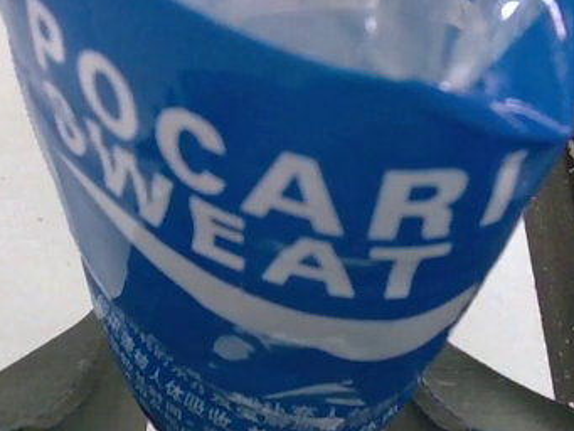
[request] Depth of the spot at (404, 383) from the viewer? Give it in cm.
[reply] 7cm
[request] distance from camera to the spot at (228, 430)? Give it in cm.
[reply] 8cm
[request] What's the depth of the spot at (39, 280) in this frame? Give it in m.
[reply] 0.27m
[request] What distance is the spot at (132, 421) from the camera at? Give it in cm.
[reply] 11cm
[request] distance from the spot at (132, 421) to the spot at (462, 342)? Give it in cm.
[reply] 17cm
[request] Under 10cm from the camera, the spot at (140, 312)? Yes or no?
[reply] yes
